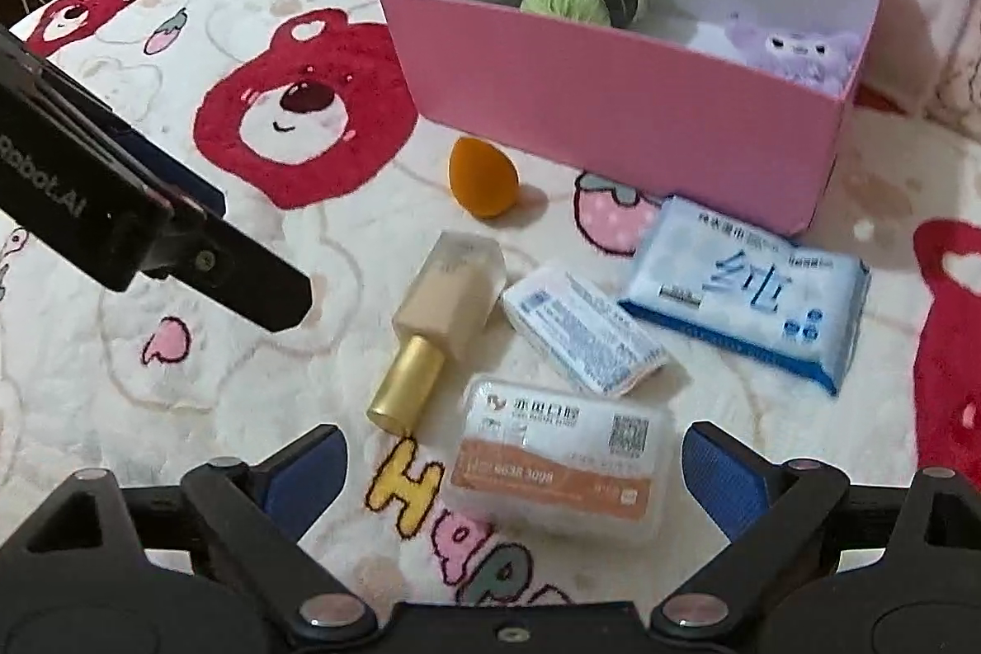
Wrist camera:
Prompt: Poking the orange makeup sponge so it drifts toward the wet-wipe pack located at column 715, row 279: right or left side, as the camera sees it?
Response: Left

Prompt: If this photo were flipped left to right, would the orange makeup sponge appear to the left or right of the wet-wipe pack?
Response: Right

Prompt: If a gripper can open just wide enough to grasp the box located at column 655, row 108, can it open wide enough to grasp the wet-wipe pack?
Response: Yes

